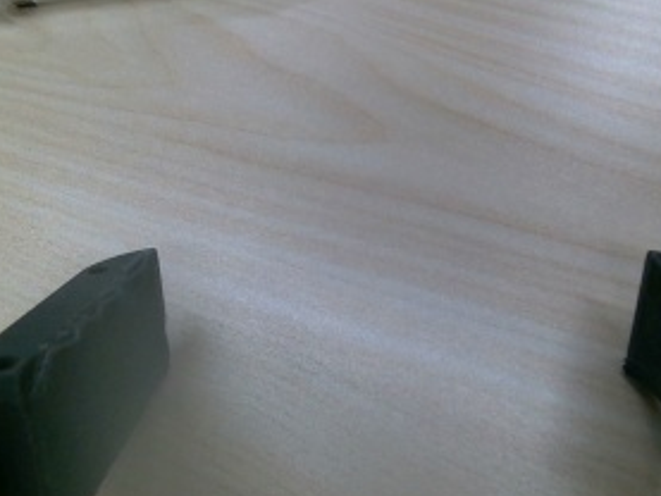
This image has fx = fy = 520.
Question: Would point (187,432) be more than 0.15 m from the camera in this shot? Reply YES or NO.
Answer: NO

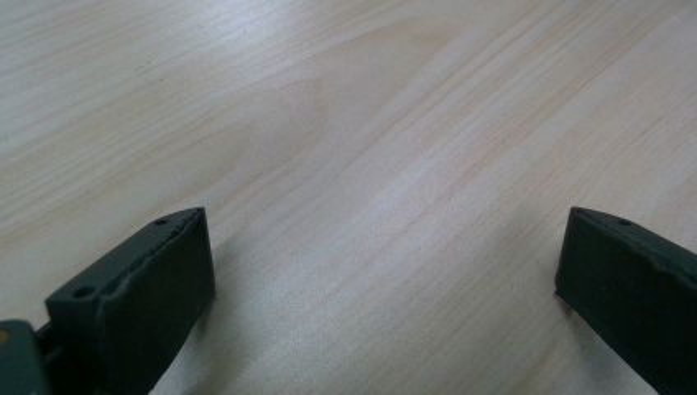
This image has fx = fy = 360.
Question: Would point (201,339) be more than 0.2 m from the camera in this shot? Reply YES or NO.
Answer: NO

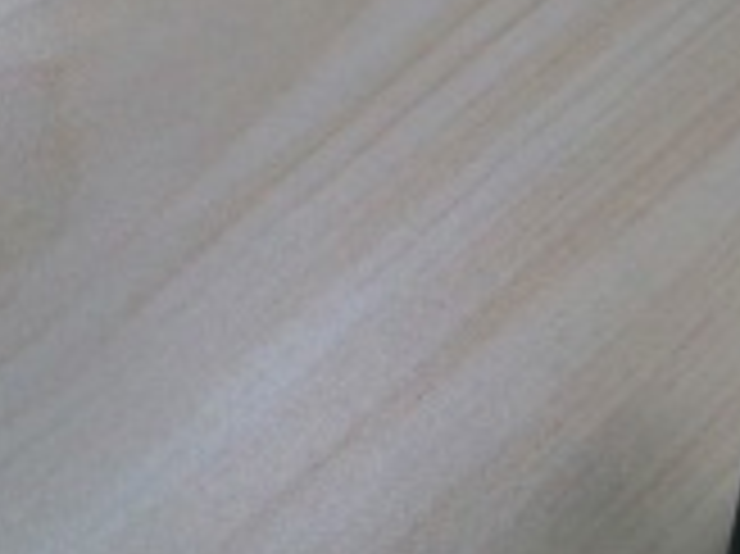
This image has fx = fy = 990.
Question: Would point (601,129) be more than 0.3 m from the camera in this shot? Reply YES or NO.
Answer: NO

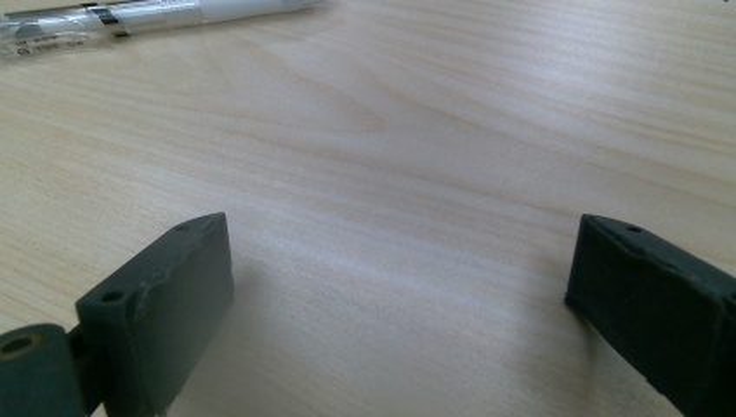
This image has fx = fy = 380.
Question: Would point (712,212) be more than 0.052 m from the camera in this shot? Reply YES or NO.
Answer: YES

